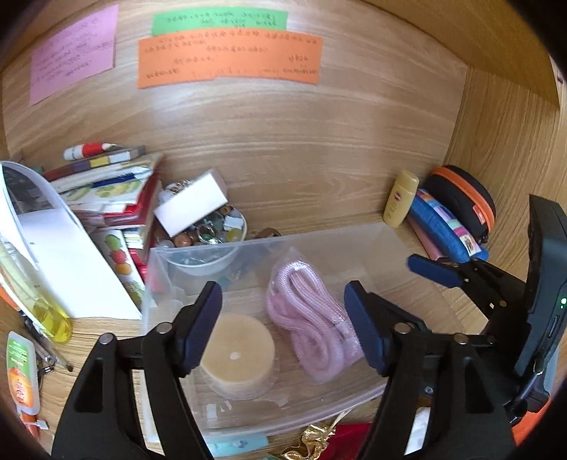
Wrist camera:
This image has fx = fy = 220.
What's the distance to the point at (x=291, y=158) from the camera position? Round it. Spell it out.

eleven inches

From where this photo was taken, how far away is the point at (x=291, y=207)? Round it. Spell it out.

thirteen inches

Check which of the point at (x=277, y=70) and the point at (x=104, y=236) is farther from the camera.

the point at (x=277, y=70)

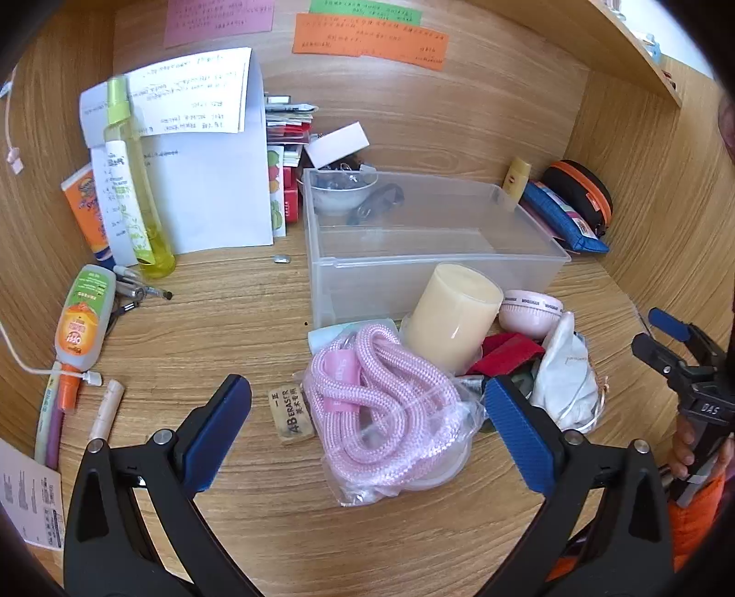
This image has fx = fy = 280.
What's the distance to the point at (x=486, y=141) from the camera position? Round it. Spell it out.

sixteen inches

From where this photo was taken, how far away is the point at (x=551, y=201)? Round it. Spell it out.

fifteen inches

Check which of the point at (x=321, y=151) and the point at (x=494, y=143) is farther from the camera.

the point at (x=494, y=143)

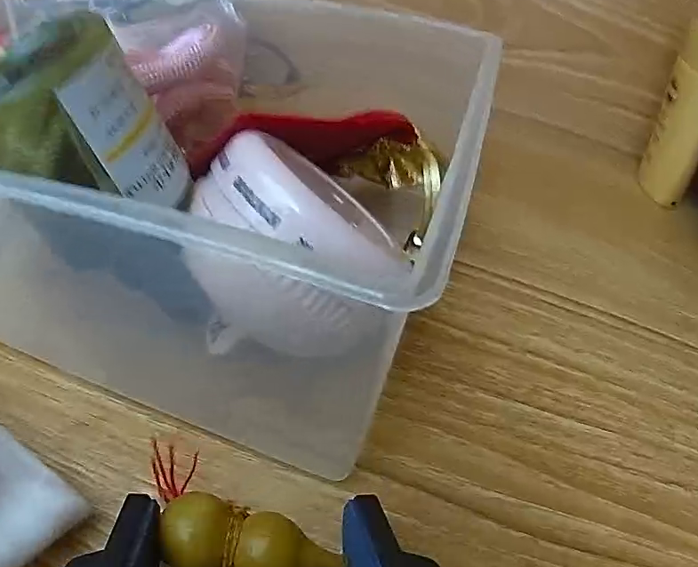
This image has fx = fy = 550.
What's the distance to the point at (x=524, y=51) from the camera position? Round it. Spell it out.

eleven inches

From where this photo was taken, how far away is the point at (x=27, y=443)? Round it. Spell it out.

five inches

Check which of the point at (x=41, y=5) and the point at (x=145, y=556) is farther from the camera.

the point at (x=41, y=5)

